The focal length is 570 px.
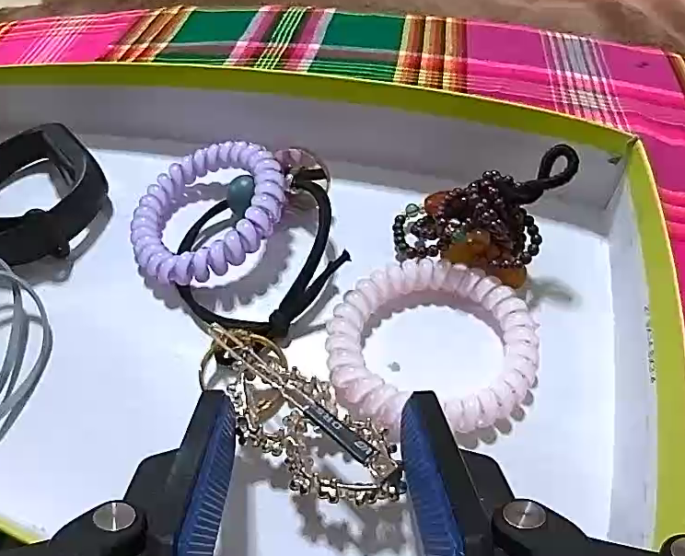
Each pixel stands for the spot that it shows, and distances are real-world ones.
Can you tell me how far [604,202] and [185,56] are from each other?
19.4 centimetres

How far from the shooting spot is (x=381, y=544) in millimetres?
120

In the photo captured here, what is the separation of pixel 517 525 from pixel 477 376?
0.228ft

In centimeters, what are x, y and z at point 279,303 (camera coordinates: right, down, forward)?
(-1.7, 0.7, 15.7)

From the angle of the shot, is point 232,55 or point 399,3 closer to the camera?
point 232,55

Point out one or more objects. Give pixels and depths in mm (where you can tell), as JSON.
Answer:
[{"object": "gold chain", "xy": [307, 422]}, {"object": "white tray", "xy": [641, 294], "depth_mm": 141}]

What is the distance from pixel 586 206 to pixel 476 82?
0.08m

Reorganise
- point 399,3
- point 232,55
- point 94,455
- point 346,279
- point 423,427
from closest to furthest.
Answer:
point 423,427 → point 94,455 → point 346,279 → point 232,55 → point 399,3

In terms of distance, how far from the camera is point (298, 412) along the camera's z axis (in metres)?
0.14

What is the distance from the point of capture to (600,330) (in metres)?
0.15

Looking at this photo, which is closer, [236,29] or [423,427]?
[423,427]

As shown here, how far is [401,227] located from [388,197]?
0.058ft

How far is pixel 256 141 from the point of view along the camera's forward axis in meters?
0.19

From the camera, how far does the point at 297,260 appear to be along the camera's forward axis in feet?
0.55

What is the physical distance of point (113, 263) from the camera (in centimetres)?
16.9

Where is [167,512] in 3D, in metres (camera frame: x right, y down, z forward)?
(-0.027, 0.036, 0.079)

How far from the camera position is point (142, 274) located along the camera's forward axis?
0.17 m

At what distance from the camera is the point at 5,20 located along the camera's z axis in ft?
1.41
